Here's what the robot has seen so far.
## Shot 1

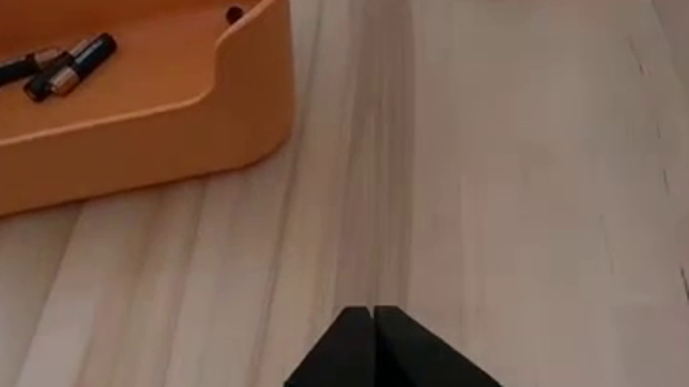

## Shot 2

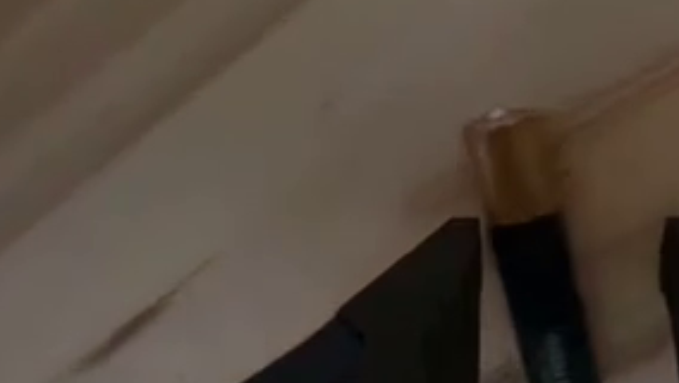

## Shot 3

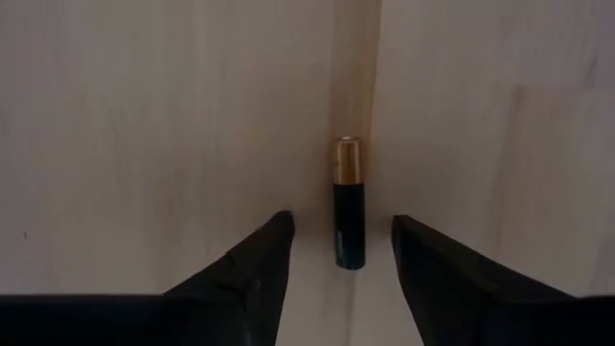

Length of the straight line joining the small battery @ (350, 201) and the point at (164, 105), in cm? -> 6 cm.
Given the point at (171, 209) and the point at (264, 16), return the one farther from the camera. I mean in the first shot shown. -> The point at (171, 209).
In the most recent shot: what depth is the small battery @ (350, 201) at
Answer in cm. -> 10 cm.
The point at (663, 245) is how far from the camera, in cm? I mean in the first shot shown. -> 22 cm.
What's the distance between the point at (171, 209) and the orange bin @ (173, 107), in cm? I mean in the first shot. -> 5 cm.
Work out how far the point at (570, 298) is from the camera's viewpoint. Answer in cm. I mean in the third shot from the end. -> 21 cm.
